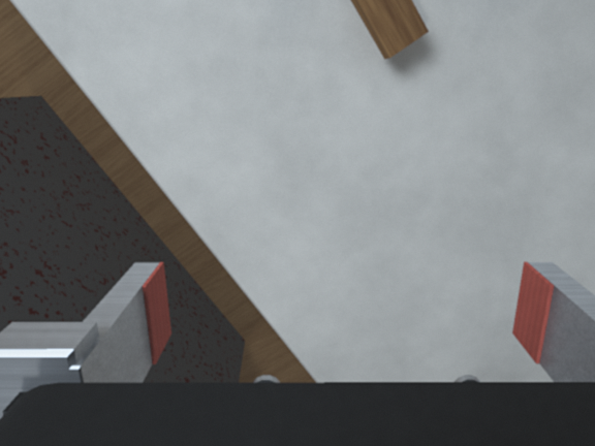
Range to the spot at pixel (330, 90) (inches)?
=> about 11.1 in
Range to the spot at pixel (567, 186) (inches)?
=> about 12.0 in
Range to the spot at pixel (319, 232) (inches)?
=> about 12.2 in
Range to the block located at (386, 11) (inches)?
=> about 10.0 in
